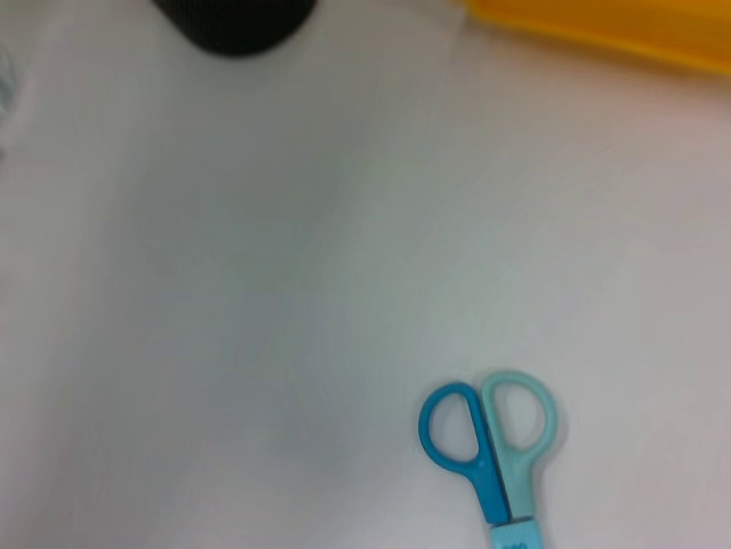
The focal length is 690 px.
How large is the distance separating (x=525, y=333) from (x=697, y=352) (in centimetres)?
6.3

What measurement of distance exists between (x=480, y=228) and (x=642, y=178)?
0.068m

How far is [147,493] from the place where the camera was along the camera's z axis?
0.304 metres

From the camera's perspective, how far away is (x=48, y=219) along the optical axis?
35.1cm

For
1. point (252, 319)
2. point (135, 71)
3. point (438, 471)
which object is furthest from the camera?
point (135, 71)

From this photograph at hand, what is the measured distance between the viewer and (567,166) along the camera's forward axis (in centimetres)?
29.3

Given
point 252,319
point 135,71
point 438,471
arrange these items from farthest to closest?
point 135,71 → point 252,319 → point 438,471

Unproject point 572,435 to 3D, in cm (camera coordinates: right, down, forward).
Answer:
(7.7, 6.1, 26.7)

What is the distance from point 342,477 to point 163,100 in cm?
20.6

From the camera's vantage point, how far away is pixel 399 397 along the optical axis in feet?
0.941

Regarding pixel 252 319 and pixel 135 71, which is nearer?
pixel 252 319

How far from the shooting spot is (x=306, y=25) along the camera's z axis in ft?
1.118

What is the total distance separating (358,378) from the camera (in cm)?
29.3

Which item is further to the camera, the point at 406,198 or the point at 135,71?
the point at 135,71

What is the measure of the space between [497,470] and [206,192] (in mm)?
184

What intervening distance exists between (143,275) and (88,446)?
0.267 feet

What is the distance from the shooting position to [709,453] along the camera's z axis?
0.255 m

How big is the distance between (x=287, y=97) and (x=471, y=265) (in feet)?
0.405

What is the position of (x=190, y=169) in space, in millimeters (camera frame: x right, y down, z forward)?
(-89, -52, 338)

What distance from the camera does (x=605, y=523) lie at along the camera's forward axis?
25.8 cm

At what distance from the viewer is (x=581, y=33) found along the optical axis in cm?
28.2

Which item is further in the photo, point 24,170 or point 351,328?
point 24,170

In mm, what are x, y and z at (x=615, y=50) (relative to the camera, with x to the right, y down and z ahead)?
(104, -97, 299)
